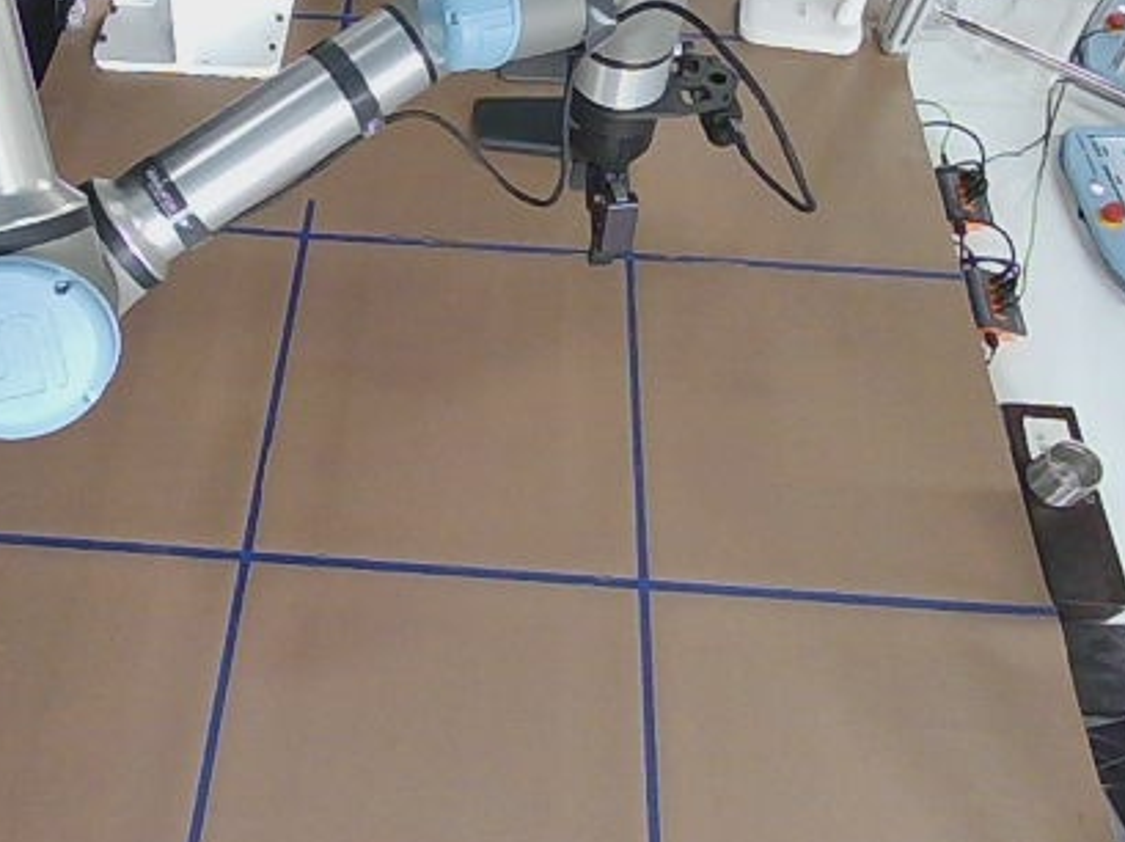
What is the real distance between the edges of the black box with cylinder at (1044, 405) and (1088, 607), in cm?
22.2
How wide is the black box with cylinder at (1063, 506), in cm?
9.3
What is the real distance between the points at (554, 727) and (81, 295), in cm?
61.3
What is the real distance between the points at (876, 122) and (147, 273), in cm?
102.6
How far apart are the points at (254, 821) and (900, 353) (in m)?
0.834
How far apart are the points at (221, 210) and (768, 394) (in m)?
0.662
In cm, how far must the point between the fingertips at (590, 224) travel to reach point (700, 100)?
17.3
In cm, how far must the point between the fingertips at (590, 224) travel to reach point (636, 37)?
24.6
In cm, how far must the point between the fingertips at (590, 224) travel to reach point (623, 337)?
27.0
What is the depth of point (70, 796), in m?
0.900
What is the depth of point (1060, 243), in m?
1.379
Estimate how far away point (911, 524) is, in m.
1.043
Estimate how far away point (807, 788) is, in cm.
90.3
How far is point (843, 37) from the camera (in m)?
1.431
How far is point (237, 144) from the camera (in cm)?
76.9
